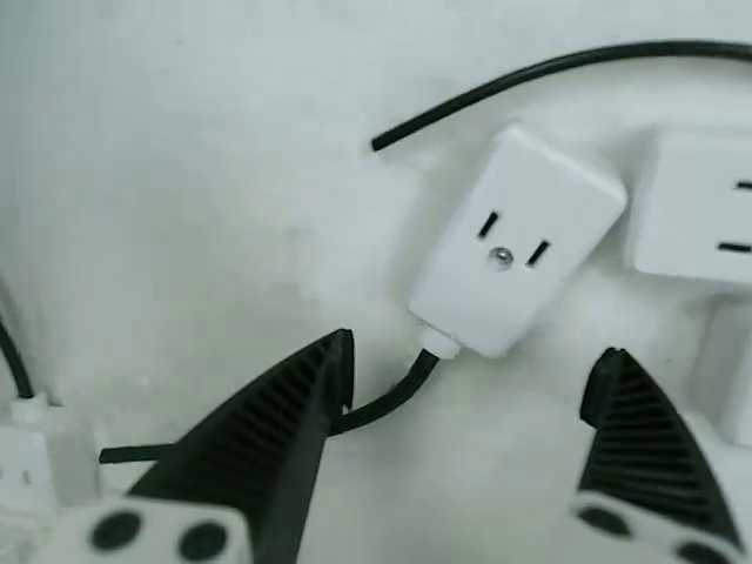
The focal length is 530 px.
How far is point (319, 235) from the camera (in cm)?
15.9
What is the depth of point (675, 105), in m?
0.125
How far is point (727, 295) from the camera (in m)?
0.133
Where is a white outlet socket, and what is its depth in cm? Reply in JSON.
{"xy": [517, 241], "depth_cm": 12.8}
